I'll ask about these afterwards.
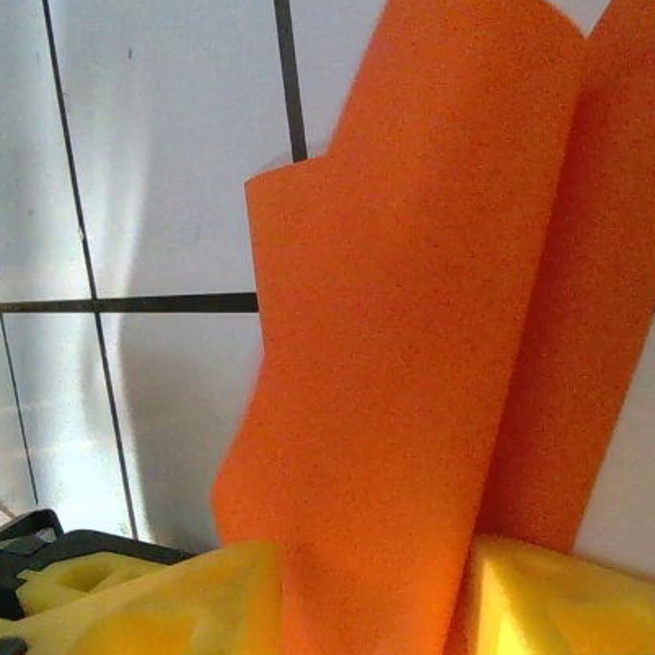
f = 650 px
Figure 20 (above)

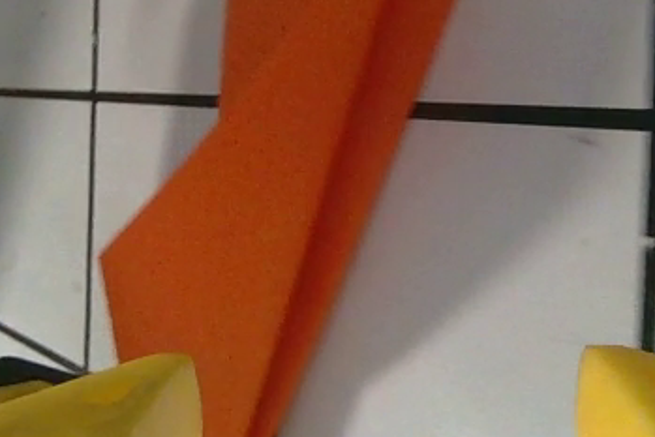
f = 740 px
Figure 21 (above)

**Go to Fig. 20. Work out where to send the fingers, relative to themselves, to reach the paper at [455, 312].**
right: 1.1 cm, up: 3.6 cm, forward: 1.2 cm

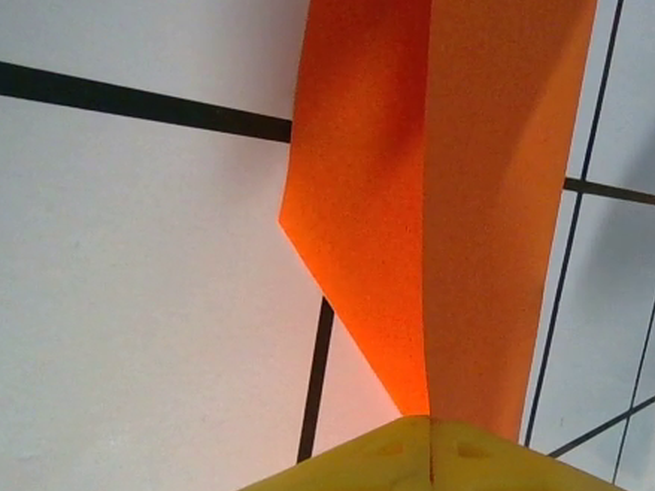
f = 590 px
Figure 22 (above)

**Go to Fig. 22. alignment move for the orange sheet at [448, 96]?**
right: 0.5 cm, up: 4.3 cm

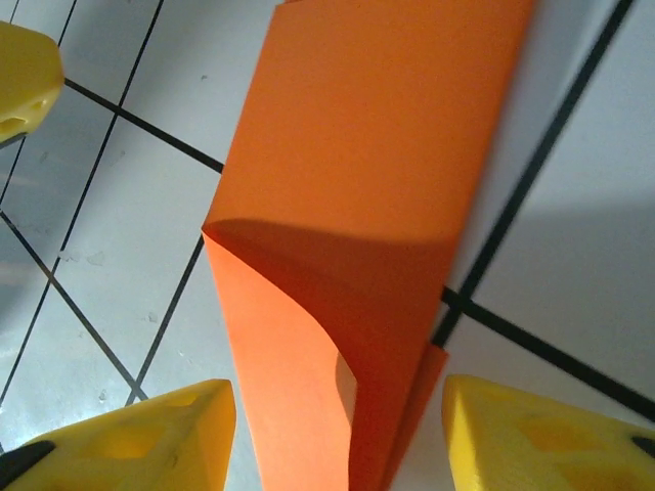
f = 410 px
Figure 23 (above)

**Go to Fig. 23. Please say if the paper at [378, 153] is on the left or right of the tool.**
right

